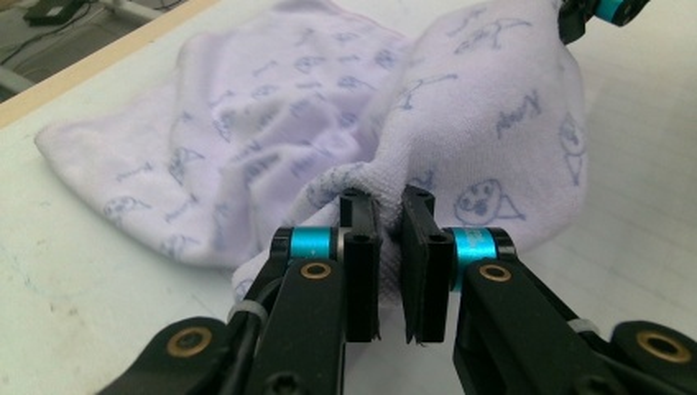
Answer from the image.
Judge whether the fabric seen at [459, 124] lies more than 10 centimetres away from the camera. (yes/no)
yes
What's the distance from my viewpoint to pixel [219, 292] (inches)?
8.4 inches
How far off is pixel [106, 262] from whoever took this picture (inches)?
9.0 inches
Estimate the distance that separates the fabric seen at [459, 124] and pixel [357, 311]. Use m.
0.071 metres
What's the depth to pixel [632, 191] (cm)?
23.5 centimetres
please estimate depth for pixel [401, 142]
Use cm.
11.7 centimetres
